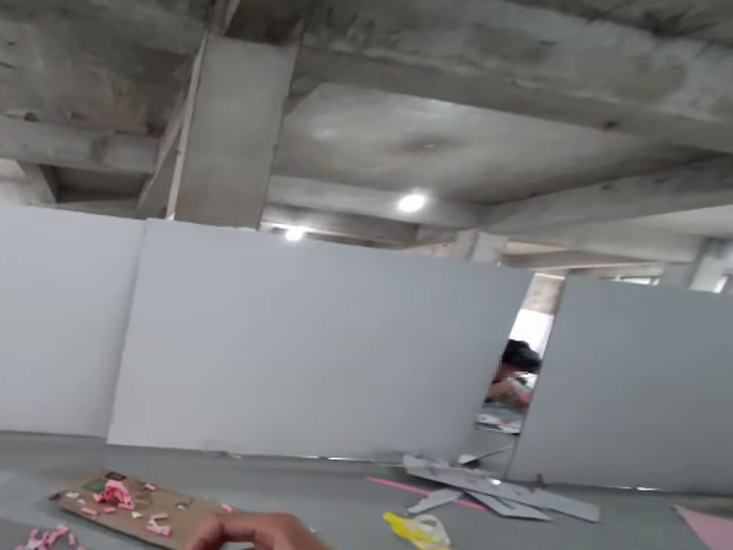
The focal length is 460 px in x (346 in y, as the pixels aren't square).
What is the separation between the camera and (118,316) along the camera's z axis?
2.600ft

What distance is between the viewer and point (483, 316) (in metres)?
1.198

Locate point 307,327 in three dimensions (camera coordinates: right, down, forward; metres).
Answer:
(-0.109, 0.135, 0.988)

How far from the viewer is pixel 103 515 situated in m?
0.499

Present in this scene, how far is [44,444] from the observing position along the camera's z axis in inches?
28.26

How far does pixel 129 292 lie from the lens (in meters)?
0.801

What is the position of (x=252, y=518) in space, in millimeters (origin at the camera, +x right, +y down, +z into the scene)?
(-58, 196, 253)

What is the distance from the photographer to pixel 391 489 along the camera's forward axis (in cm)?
94.6

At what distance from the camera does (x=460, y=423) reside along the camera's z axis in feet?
4.079

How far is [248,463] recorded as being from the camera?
0.907 meters

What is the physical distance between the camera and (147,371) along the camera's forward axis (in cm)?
81.9

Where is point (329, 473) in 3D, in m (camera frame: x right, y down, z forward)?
(-0.050, 0.546, 0.953)
